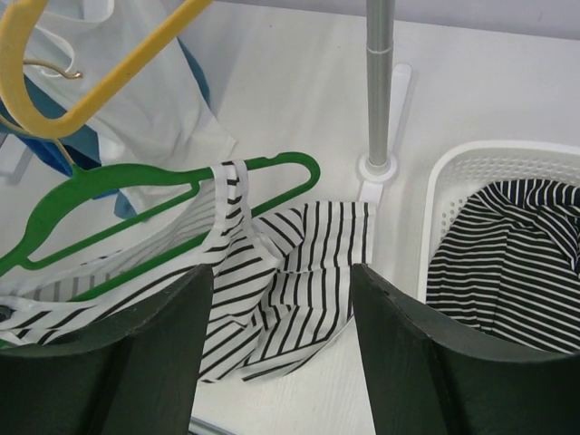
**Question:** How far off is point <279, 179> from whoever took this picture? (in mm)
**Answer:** That's 563mm.

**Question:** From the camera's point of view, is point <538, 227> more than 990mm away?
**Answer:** no

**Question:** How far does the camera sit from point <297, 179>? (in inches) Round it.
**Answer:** Roughly 22in.

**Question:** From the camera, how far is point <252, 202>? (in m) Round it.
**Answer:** 0.56m or so.

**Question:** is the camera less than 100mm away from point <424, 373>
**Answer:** yes

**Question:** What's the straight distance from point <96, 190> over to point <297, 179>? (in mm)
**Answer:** Straight line: 338mm.

